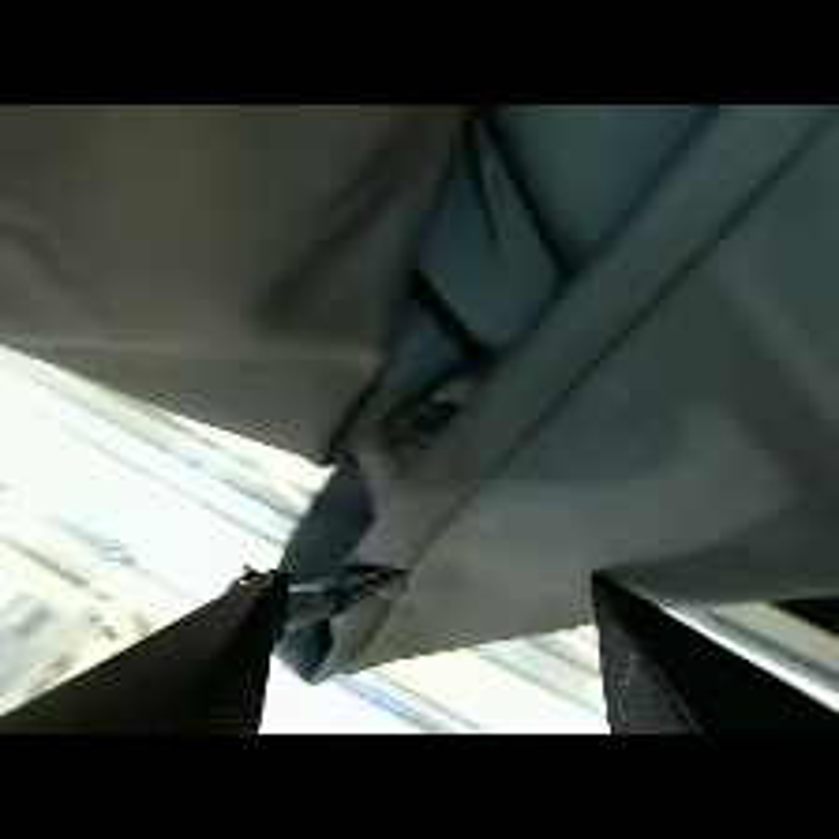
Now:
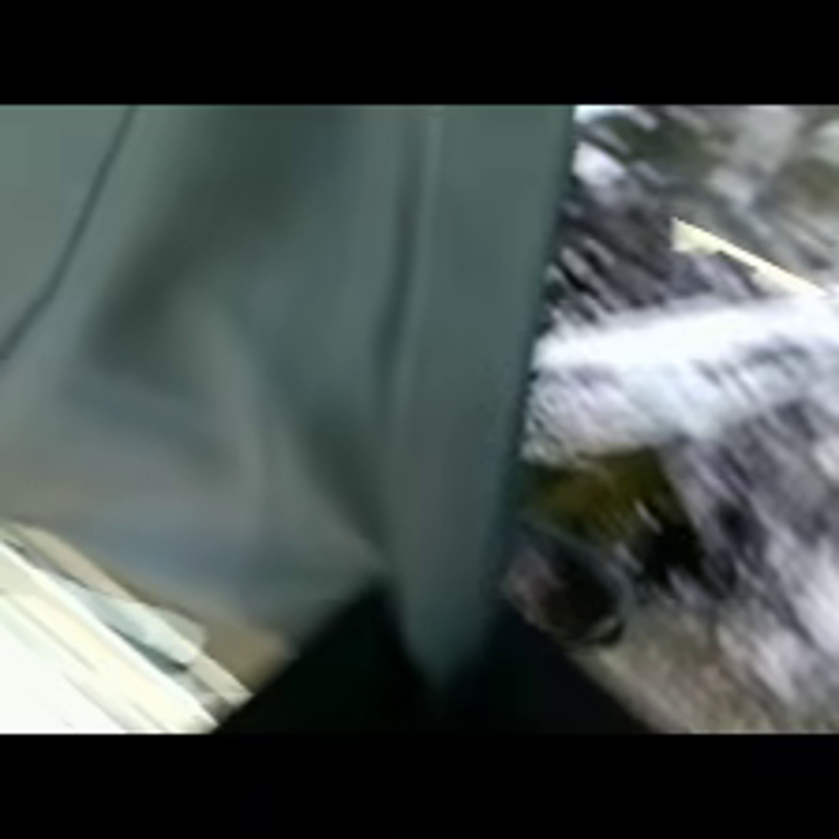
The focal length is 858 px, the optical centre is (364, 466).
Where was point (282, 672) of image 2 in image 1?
on the gripper
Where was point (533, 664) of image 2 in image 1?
on the gripper
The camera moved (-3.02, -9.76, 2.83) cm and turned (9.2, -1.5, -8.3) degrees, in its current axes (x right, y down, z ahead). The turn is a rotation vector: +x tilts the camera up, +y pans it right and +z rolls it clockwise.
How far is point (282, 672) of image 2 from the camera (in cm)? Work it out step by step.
In image 1: it moves with the camera, so can't triangulate
Depth by eye ≈ 11.9 cm
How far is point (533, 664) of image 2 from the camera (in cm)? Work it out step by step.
In image 1: it moves with the camera, so can't triangulate
Depth by eye ≈ 12.2 cm
